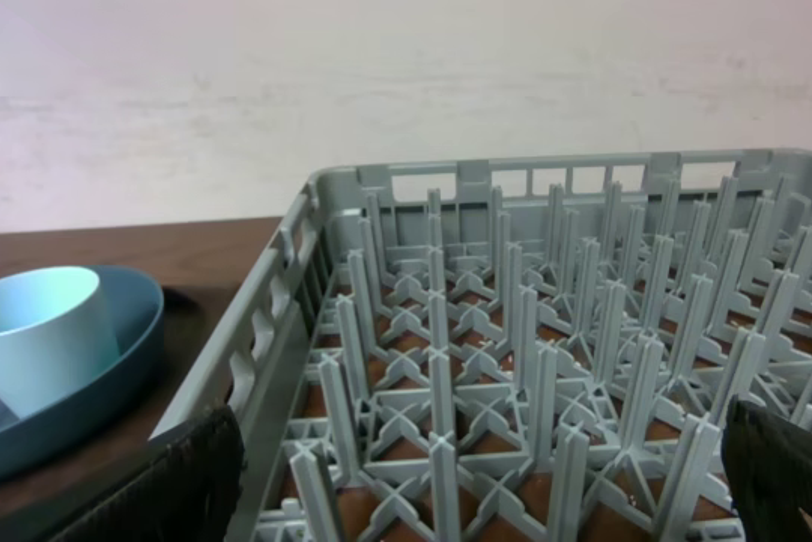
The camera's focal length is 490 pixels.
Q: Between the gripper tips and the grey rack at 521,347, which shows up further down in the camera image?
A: The gripper tips.
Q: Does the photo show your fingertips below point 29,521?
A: Nope.
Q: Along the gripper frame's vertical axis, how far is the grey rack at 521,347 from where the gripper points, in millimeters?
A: Down: 100 mm.
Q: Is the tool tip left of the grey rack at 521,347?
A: Yep.
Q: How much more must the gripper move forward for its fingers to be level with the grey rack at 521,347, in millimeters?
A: 187 mm.
